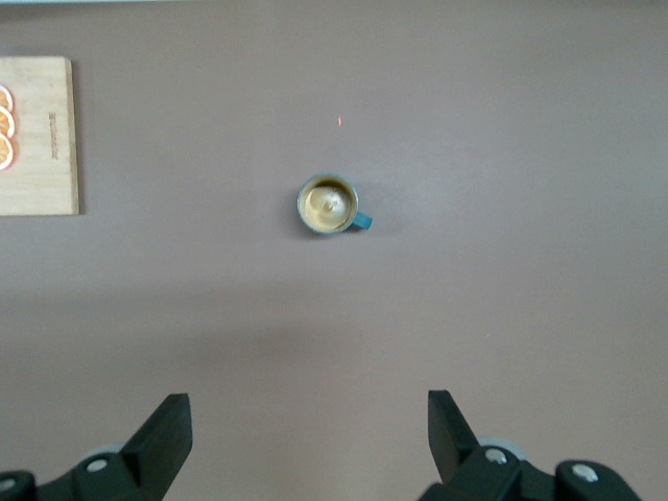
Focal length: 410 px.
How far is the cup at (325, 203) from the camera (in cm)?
61.8
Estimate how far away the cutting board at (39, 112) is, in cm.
62.2
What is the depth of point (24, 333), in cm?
64.5
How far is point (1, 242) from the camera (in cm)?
63.6
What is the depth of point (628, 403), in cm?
64.9
